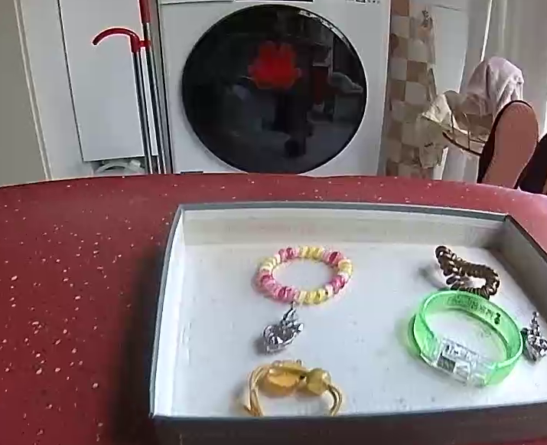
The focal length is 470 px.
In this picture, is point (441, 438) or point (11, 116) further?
point (11, 116)

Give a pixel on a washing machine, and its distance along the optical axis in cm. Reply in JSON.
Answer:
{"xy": [271, 74], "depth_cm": 123.4}

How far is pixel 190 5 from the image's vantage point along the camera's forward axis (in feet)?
3.718

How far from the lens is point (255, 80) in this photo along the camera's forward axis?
123.7 cm

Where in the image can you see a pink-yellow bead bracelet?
(303, 273)

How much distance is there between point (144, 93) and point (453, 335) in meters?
0.933

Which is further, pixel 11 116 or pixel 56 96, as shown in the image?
pixel 56 96

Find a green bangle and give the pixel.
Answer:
(466, 340)

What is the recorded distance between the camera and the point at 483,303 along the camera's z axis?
302 mm

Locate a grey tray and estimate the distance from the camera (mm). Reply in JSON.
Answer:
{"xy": [389, 427], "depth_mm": 195}

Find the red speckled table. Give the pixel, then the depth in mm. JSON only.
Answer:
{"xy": [45, 365], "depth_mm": 254}

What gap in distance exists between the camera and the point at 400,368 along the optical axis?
260mm

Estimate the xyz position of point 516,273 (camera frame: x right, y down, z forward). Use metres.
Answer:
(0.210, 0.030, 0.368)

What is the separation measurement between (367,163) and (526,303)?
1.090 m

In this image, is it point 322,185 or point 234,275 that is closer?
point 234,275

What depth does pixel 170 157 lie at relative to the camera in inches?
52.61

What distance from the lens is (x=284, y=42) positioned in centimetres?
119.8

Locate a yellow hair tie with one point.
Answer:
(291, 386)

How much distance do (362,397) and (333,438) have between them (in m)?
0.048

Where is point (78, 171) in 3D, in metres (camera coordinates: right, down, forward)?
(-0.548, -0.167, 1.281)

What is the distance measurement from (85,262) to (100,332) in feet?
0.306

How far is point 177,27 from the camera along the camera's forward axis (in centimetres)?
116.1

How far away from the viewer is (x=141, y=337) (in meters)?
0.281
